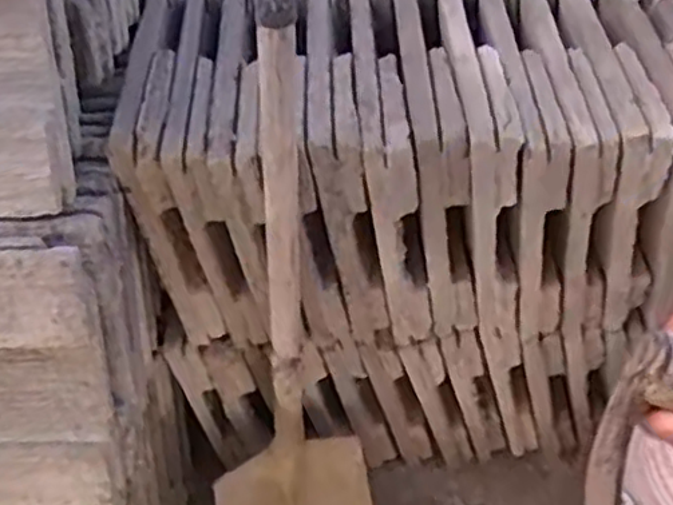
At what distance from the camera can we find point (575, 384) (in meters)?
1.223

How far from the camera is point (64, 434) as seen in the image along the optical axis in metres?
0.886

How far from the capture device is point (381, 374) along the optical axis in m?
1.167

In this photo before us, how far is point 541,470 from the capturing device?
4.404 ft

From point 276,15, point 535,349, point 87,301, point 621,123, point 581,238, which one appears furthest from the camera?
point 535,349

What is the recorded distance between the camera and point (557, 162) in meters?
0.894

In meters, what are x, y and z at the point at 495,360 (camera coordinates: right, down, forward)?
(0.219, 0.148, 1.162)

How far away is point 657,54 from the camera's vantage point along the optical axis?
98.6cm

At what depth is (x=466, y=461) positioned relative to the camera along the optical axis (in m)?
1.350

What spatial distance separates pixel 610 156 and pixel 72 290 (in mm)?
577

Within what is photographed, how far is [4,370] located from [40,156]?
239 mm

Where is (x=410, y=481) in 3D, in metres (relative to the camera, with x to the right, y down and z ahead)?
(0.118, 0.372, 1.361)

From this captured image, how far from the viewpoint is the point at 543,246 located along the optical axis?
992 mm

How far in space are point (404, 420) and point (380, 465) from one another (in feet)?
0.366

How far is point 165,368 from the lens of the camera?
3.681ft

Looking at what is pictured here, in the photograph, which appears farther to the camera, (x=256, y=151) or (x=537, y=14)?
(x=537, y=14)

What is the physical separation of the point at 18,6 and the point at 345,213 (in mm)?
410

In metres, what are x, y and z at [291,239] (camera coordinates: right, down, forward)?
(-0.049, -0.014, 0.874)

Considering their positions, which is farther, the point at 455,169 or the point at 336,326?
the point at 336,326

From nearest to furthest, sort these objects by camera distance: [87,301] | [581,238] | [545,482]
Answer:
1. [87,301]
2. [581,238]
3. [545,482]

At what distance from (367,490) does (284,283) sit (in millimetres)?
419

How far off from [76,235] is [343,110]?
12.47 inches
